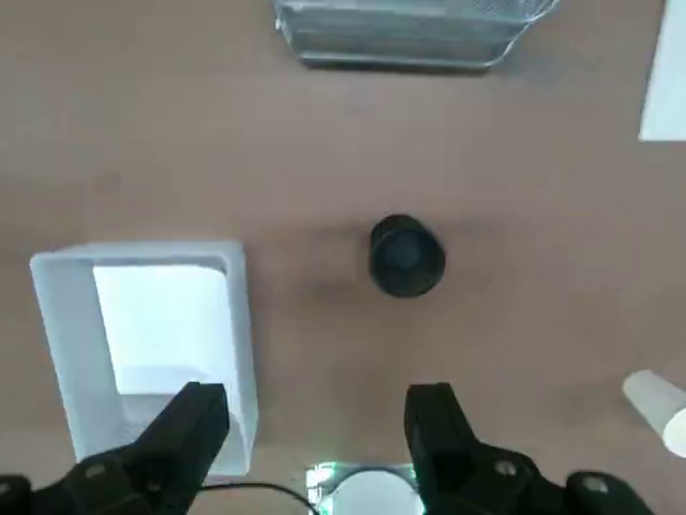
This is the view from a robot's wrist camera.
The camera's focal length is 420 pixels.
Distance to the point at (508, 300) exceeds distance to the organizer near (402, 32) by how much?
=> 19.0 cm
How much distance separates the camera from the paper near (160, 323)?
=> 61.8 cm
how far away is the point at (465, 232) from the camera in this shot
=> 57.4 cm
What's the camera's distance to the point at (638, 265)?
=> 58.4 cm
camera to the point at (115, 247) distance pls
=> 53.7 cm
Is the point at (340, 168) more in the foreground than the point at (488, 377)?
=> yes
Quick one: depth of the point at (592, 71)?
=> 51.4 cm
